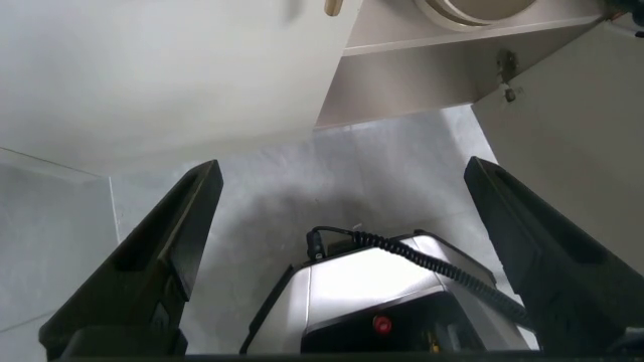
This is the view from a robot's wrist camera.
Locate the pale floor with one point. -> (302,191)
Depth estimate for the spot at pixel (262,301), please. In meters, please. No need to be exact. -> ~0.70 m
